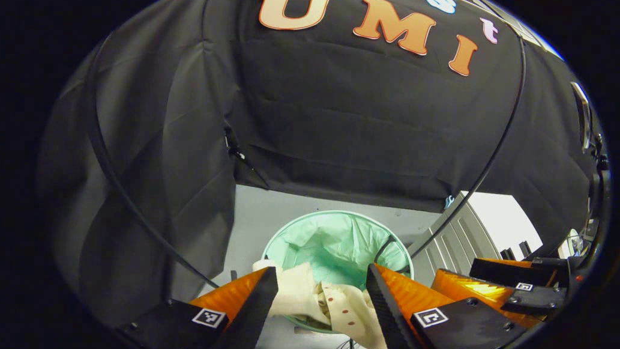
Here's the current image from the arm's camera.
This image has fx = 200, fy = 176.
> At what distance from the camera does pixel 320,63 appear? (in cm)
68.5
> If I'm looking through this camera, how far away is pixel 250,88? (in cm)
80.3
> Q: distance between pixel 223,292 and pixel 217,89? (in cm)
95.1
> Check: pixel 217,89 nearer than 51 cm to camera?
No.
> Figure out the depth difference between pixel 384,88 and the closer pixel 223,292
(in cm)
62.4
